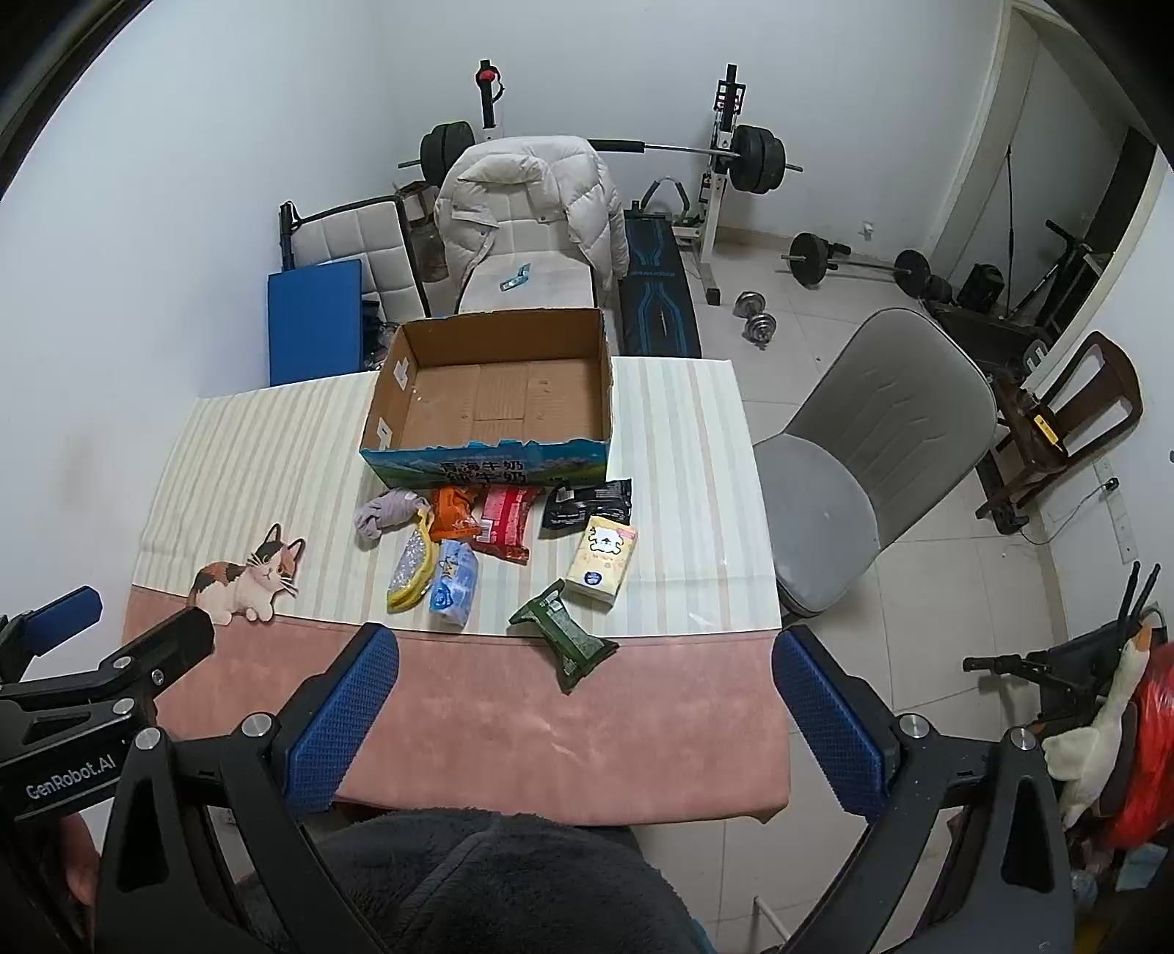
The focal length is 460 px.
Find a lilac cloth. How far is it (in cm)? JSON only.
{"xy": [384, 514], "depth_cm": 59.4}
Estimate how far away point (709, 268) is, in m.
1.96
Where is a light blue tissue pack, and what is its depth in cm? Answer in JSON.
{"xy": [452, 577], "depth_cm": 53.0}
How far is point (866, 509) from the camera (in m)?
0.94
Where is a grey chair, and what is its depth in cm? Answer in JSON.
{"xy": [866, 470], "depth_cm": 93.7}
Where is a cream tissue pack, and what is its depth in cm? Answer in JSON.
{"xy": [602, 561], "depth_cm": 54.8}
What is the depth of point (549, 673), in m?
0.53
